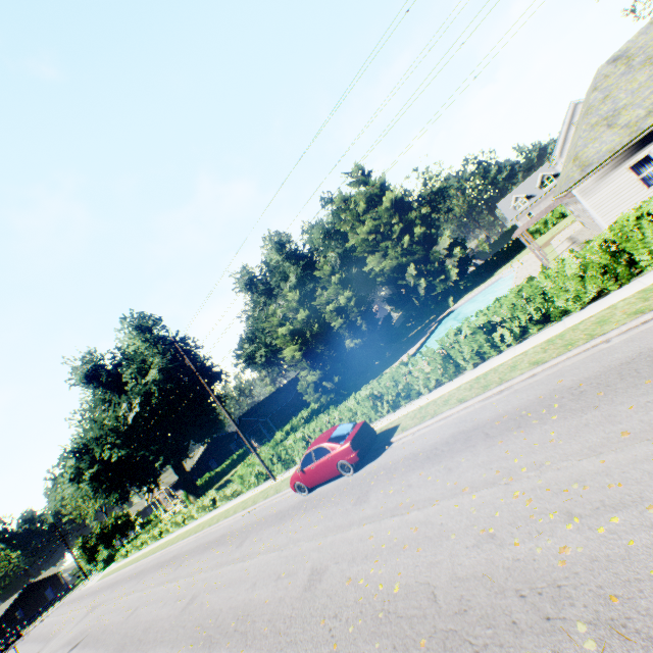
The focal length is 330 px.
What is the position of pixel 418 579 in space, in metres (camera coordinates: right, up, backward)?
(1.59, -4.35, -5.62)

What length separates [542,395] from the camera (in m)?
8.15

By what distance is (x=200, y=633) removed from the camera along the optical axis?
9562 millimetres

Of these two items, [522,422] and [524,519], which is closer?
[524,519]

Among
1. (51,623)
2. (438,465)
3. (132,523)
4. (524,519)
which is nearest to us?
(524,519)

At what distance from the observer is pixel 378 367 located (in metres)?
40.1

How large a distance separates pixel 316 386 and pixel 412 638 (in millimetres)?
28752

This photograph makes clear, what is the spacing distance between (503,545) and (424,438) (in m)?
5.85

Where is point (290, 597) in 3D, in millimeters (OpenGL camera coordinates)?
(-878, -6566, -7914)

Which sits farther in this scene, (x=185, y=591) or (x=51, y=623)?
(x=51, y=623)

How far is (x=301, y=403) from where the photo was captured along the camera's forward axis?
42656 millimetres

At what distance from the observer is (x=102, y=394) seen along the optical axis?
36.2 metres

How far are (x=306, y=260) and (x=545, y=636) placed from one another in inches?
2104

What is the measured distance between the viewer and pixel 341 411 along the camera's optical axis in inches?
749

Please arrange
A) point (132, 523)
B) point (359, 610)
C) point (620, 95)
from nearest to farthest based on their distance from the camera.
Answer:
point (359, 610)
point (620, 95)
point (132, 523)

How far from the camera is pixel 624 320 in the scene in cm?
834

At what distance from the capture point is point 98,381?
36.2m

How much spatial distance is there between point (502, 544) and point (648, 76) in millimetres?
23608

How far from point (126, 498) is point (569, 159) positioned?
5472cm

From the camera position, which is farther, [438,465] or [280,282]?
[280,282]

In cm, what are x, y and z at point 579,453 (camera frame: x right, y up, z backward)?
(435, -219, -563)

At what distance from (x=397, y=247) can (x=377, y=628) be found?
4543 centimetres

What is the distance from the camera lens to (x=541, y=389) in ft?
27.7
